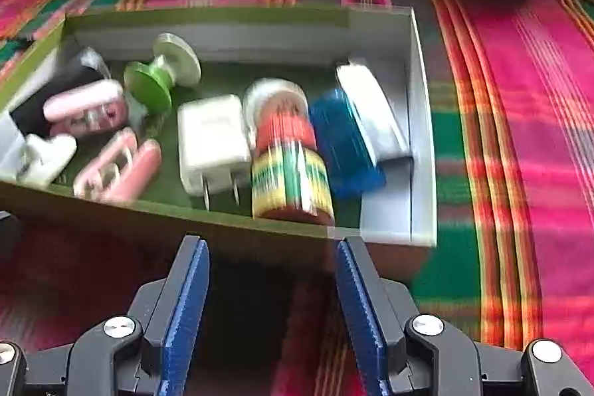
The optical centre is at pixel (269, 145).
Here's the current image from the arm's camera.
(1) Determine the vector, in millimeters, from the camera's origin to the white charger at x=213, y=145, with components along x right, y down, z forward.
Solution: [-25, 0, 181]
